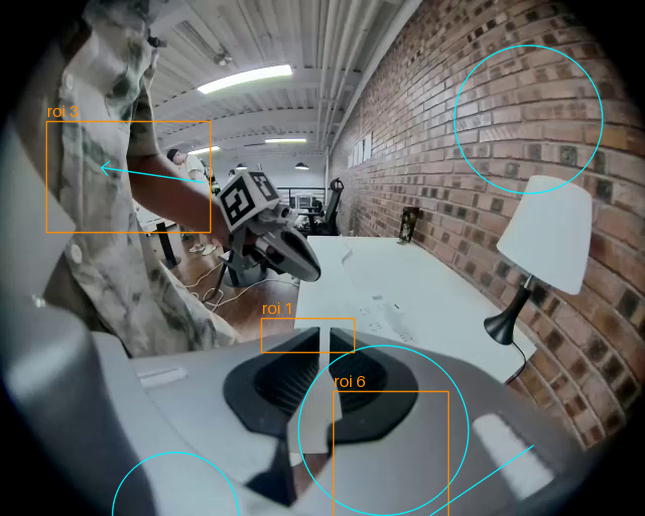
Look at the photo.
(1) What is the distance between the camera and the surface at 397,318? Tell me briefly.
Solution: It's roughly 12.1 inches from the lens.
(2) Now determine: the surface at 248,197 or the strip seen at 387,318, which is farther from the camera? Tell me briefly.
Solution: The strip seen at 387,318 is further away.
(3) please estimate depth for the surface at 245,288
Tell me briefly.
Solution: Maybe 55.2 inches.
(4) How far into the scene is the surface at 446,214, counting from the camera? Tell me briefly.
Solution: Looks like 20.7 inches.
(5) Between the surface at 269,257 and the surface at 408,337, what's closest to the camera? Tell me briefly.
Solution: The closer one is the surface at 269,257.
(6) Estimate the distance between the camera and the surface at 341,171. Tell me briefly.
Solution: Close to 115.7 inches.
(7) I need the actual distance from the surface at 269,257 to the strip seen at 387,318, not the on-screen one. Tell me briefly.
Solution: Close to 10.8 inches.
